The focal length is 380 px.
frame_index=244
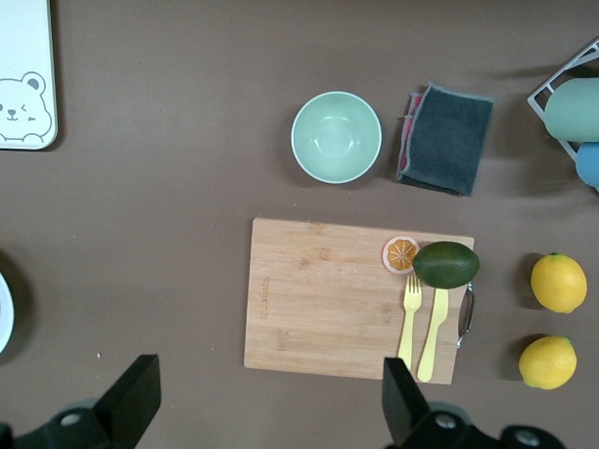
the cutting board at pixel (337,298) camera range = 575 mm
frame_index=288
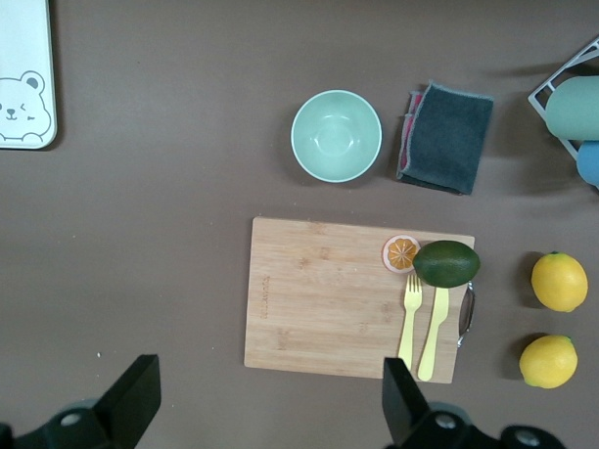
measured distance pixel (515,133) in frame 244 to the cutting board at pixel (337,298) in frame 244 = 358 mm
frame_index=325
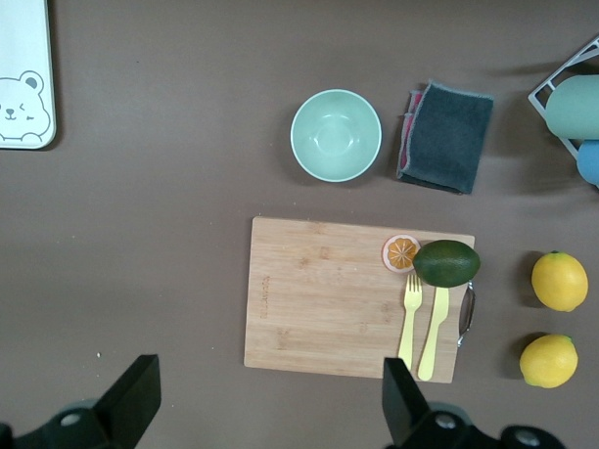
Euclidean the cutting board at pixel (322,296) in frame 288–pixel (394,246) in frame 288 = 132 mm
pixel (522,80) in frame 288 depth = 539 mm
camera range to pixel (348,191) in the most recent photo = 565 mm
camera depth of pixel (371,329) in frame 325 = 579 mm
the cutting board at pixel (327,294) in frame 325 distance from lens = 572 mm
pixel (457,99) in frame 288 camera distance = 530 mm
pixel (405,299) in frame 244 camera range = 565 mm
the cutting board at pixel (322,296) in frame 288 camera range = 574 mm
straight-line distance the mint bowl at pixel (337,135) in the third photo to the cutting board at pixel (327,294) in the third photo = 236 mm
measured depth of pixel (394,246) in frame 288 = 557 mm
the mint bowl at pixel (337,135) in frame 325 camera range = 541 mm
